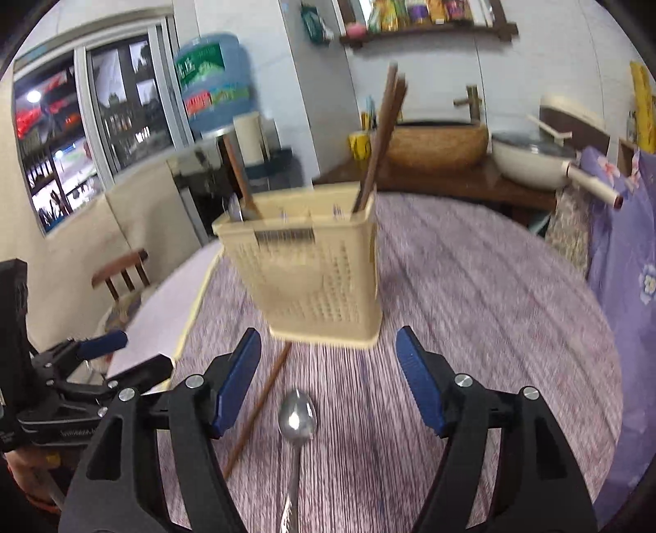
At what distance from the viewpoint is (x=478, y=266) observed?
0.32 m

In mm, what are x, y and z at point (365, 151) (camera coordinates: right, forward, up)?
(165, 994, 488)

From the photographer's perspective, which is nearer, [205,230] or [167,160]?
[167,160]

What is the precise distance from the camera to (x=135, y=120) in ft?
2.30

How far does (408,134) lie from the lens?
2.042ft

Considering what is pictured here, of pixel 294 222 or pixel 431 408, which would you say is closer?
pixel 431 408

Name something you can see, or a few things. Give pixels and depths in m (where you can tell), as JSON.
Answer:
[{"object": "floral cloth", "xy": [623, 267]}, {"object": "purple cloth", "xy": [471, 308], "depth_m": 0.269}, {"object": "metal spoon", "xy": [296, 427], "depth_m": 0.187}, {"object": "beige slotted utensil holder", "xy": [315, 271], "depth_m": 0.211}, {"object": "white pan", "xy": [533, 160]}, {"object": "basin", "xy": [438, 144], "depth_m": 0.594}]

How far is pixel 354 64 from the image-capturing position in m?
0.89

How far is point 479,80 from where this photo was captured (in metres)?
0.66

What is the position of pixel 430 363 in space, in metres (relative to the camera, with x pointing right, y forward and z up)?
(0.040, 0.087, -0.038)

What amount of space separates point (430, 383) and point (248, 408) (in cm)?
21.7

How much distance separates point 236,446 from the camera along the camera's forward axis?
187mm

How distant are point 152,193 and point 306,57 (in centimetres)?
79.5

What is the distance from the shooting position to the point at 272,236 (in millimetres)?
200

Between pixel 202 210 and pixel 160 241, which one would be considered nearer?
pixel 160 241

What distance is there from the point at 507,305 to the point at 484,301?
0.03 meters

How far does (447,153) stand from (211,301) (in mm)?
688

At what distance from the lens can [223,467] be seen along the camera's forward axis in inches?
6.57
